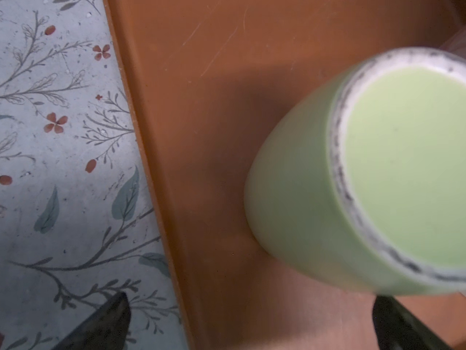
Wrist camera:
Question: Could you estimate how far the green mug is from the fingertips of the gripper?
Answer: ~2.6 in

